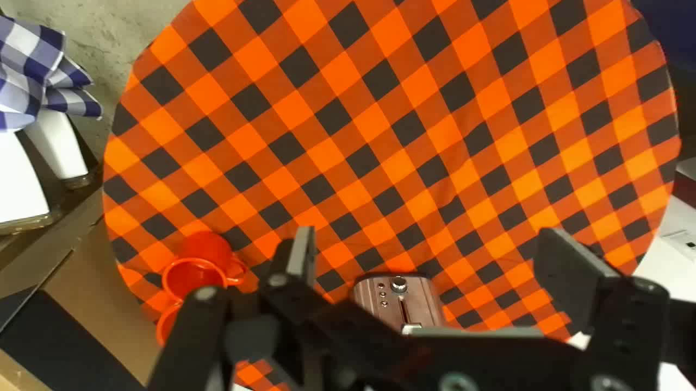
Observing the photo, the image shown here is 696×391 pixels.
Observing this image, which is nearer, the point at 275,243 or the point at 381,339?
the point at 381,339

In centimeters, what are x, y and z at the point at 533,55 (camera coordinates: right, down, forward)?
(24.6, -18.9, 53.3)

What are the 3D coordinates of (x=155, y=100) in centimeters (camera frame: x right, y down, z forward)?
(-26.0, -13.1, 53.8)

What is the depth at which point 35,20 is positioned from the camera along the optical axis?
3.648 ft

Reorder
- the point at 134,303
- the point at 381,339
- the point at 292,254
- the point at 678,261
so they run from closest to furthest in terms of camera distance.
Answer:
the point at 381,339 → the point at 292,254 → the point at 678,261 → the point at 134,303

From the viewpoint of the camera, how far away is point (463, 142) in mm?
591

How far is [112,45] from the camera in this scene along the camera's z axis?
1157 millimetres

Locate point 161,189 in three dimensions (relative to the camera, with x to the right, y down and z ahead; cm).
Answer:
(-28.3, -1.2, 60.4)

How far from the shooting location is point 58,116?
0.851 metres

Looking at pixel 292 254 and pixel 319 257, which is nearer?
pixel 292 254

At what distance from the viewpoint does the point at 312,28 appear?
0.503 meters

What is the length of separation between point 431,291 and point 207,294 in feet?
1.983

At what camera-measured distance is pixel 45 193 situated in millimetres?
780

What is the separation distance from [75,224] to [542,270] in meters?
1.176

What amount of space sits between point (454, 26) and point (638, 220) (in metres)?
0.472

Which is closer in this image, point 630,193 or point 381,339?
point 381,339

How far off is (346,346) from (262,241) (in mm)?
594

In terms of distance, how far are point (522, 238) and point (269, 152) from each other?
0.449 metres

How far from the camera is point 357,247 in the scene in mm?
678

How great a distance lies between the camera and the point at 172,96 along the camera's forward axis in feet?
1.760

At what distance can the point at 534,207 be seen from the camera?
65.5 cm

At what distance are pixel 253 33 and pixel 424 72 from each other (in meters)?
0.228

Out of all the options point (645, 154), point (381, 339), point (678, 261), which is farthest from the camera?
point (678, 261)
